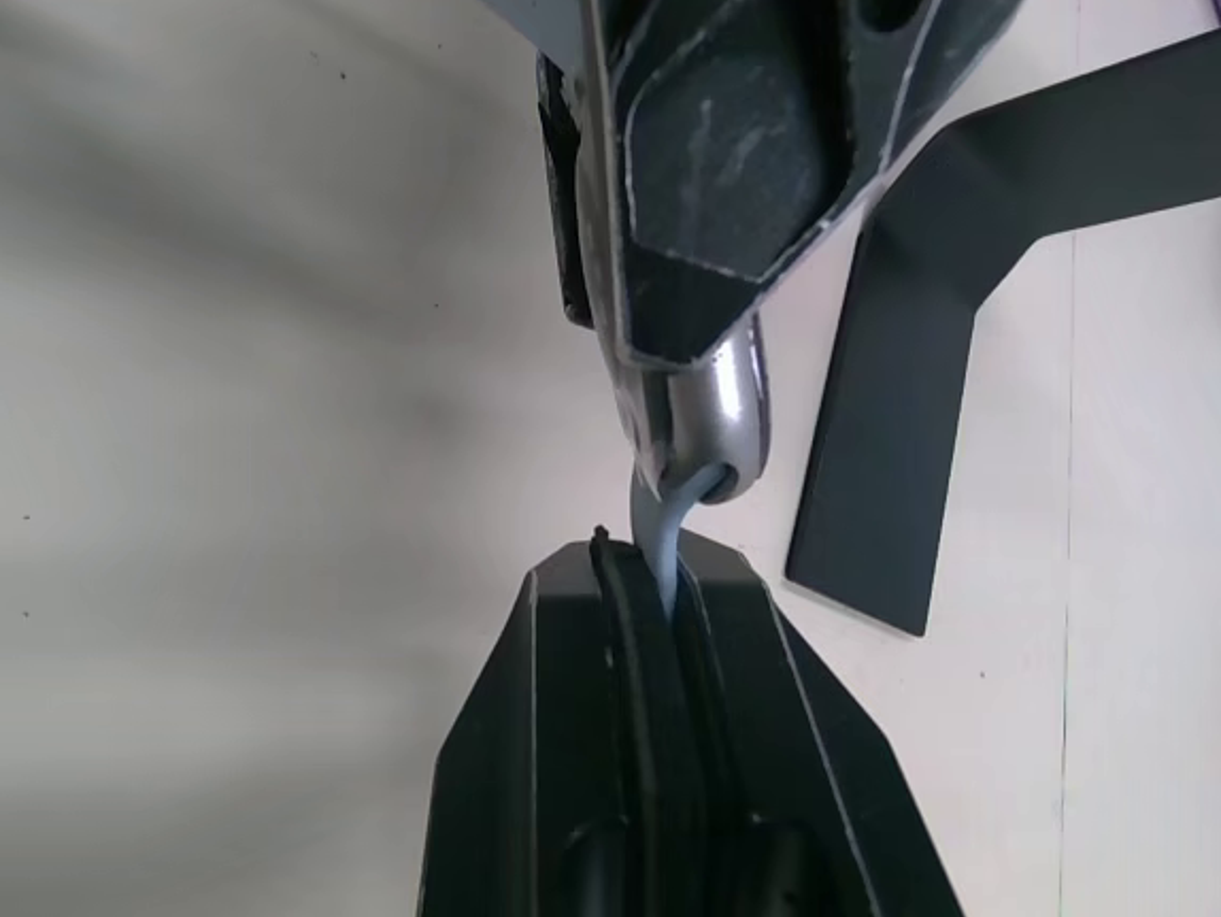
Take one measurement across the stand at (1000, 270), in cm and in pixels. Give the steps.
Physical size ~ 13.0 cm
Opposite edges: (794, 575), (1148, 54)
Size in the image = sqrt((1148 - 794)**2 + (575 - 54)**2) = 630 px
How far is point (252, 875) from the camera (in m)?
0.112
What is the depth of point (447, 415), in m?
0.134
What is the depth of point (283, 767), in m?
0.116
